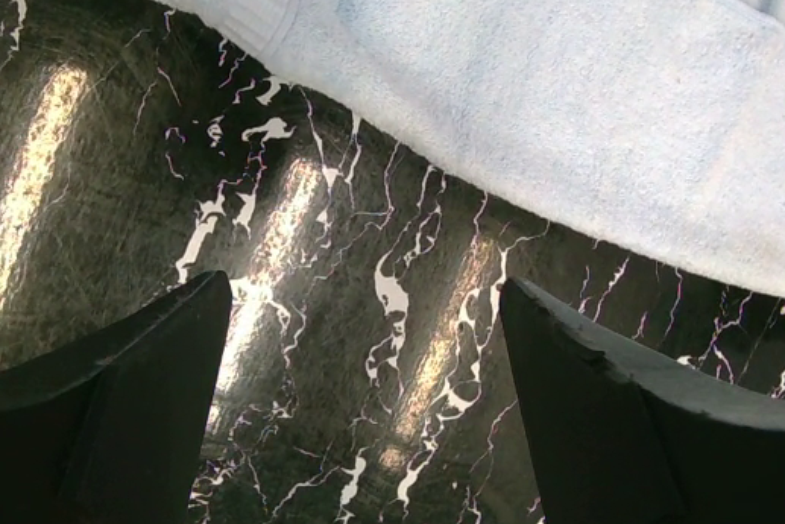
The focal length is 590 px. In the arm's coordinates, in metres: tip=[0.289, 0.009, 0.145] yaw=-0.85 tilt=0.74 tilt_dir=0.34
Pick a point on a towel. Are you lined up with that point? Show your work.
Towel: at (507, 5)
Where the gripper would land if it went straight down: (273, 200)
Offset right in the picture: about 0.113 m
Offset up in the picture: about 0.092 m
Picture right, in the arm's axes = (cos(yaw), sin(yaw)) = (cos(-0.85), sin(-0.85)) = (0.660, -0.751)
Picture up, in the arm's axes = (-sin(yaw), cos(yaw)) = (0.751, 0.660)
Move = offset right * picture right + offset up * picture up = 0.113 * (0.660, -0.751) + 0.092 * (0.751, 0.660) = (0.144, -0.024) m
Goal = tip + move = (0.289, 0.009) + (0.144, -0.024) = (0.433, -0.015) m
Length of the move = sqrt(0.144^2 + (-0.024)^2) = 0.146 m
Lined up (within 0.02 m)? 0.146 >= 0.02, so no
